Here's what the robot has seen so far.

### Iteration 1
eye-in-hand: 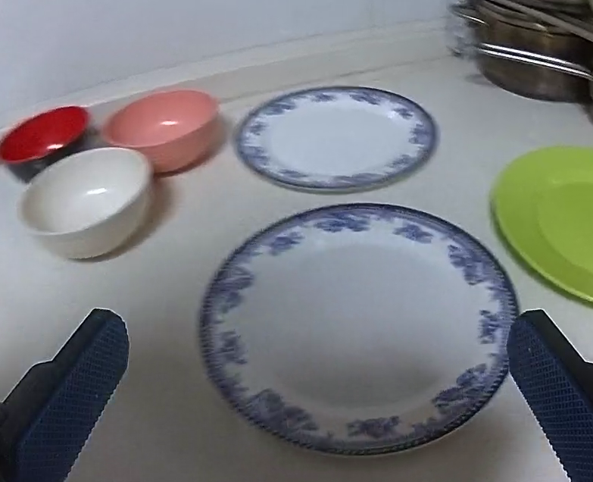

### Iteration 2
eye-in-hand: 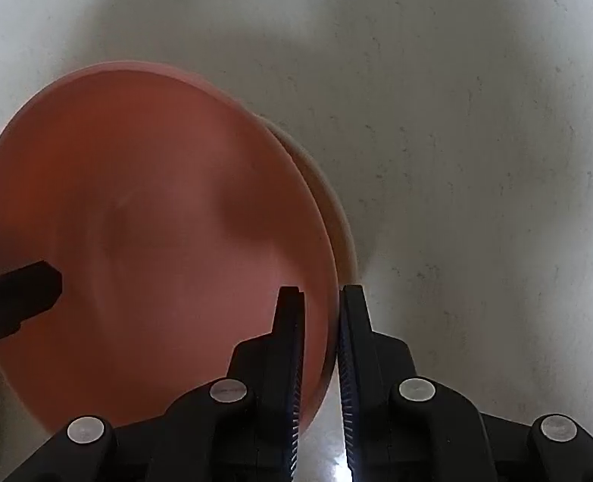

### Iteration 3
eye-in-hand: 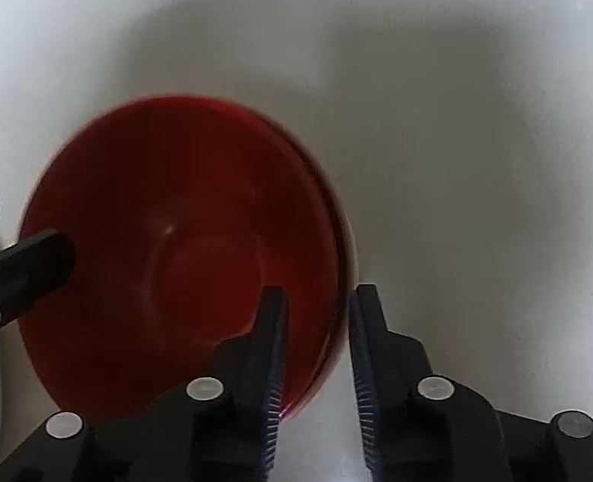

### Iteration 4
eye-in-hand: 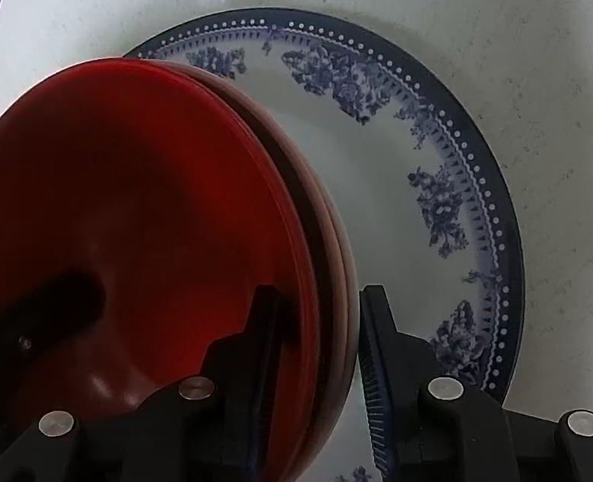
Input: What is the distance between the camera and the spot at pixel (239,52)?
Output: Approximately 171 mm
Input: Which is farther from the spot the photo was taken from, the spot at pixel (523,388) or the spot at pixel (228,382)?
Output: The spot at pixel (523,388)
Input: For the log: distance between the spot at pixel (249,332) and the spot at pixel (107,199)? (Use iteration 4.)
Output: Approximately 76 mm
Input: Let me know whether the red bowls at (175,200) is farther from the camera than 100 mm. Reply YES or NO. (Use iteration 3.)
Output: YES
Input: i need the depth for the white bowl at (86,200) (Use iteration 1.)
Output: Approximately 425 mm
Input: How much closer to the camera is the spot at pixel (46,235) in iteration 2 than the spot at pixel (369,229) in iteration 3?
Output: 55 mm
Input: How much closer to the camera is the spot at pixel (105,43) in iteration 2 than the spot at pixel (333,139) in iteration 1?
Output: 273 mm
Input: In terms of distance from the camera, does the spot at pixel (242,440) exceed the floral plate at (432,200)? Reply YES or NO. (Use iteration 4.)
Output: NO
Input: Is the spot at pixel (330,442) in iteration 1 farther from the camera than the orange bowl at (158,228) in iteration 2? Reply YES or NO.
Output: YES
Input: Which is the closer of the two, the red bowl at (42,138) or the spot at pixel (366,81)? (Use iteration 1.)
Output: The red bowl at (42,138)
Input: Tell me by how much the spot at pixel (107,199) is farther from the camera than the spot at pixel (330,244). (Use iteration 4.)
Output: Approximately 53 mm
